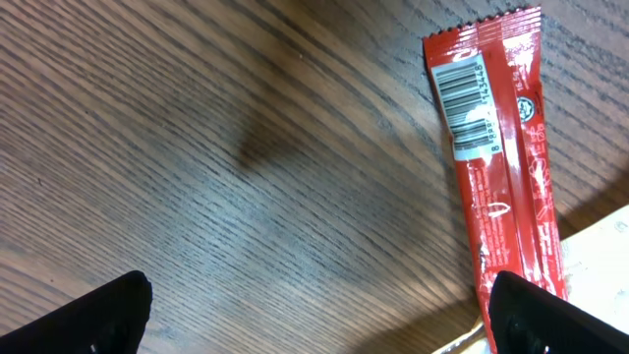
Input: Alignment to the red stick packet, two components please: lateral and vertical. (in m)
Output: 0.055 m to the right, 0.063 m up
Input: Would the hand remain short of the red stick packet following a 0.05 m forward move along its axis? (yes/no)
Output: no
